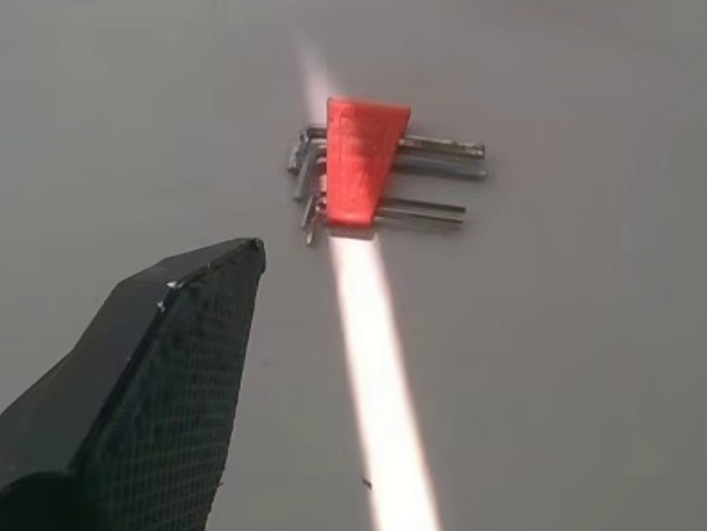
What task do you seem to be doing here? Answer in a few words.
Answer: Reaching to pick up the hex key set
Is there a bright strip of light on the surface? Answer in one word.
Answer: Yes
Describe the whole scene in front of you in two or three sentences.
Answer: A set of metal L-shaped hex keys held in a red plastic holder lies on a plain grey surface. A bright strip of light runs across the surface and under the holder. A dark gripper finger with a textured inner face reaches in from the lower left.
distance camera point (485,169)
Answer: 244 mm
